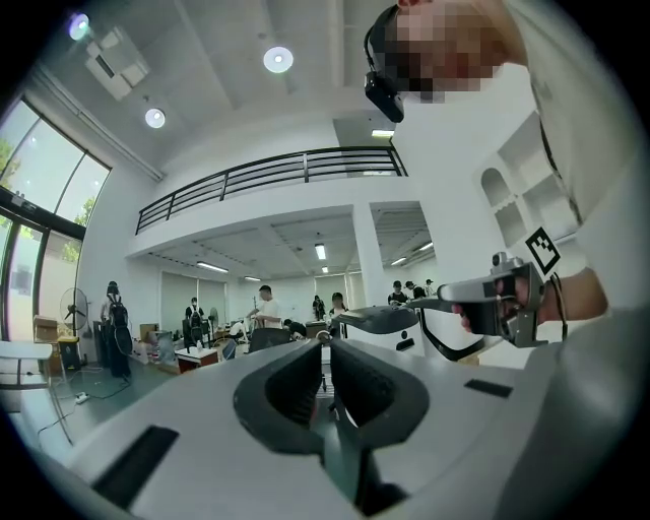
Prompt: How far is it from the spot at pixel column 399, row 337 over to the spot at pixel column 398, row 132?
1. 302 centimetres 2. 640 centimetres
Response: 1. 302 centimetres

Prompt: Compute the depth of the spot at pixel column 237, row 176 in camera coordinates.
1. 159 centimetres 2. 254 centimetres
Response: 2. 254 centimetres

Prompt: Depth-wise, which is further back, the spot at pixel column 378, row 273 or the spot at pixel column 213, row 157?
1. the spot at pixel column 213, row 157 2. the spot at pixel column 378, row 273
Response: 1. the spot at pixel column 213, row 157

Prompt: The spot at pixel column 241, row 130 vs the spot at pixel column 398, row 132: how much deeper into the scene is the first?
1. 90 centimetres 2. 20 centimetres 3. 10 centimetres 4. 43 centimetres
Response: 1. 90 centimetres

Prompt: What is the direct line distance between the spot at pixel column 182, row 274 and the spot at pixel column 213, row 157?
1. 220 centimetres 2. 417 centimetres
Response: 2. 417 centimetres

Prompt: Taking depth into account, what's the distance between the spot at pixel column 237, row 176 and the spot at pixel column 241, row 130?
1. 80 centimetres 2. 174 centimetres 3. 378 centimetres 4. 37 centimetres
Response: 2. 174 centimetres

